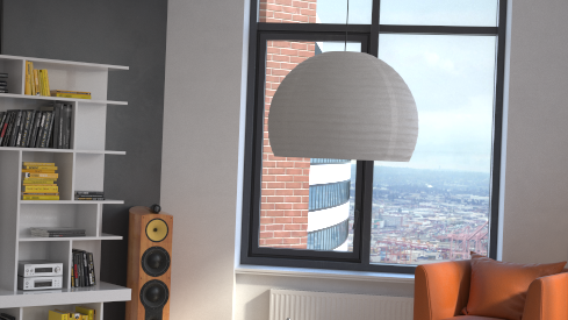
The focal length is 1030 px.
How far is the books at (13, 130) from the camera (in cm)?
692.8
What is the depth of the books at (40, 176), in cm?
708.5
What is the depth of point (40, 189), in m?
7.05
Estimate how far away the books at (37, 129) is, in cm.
700.9
